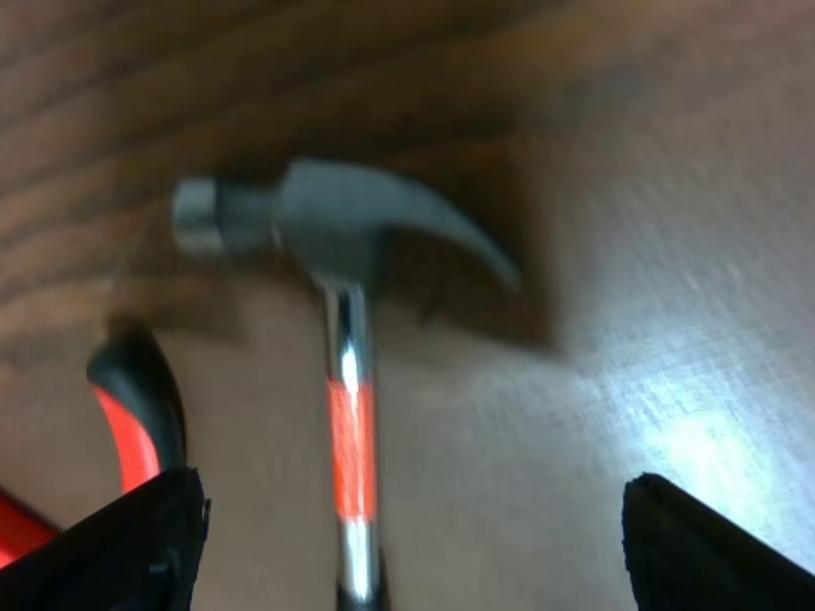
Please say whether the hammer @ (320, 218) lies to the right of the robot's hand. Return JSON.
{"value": false}
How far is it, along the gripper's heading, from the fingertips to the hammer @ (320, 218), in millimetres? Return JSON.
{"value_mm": 30}
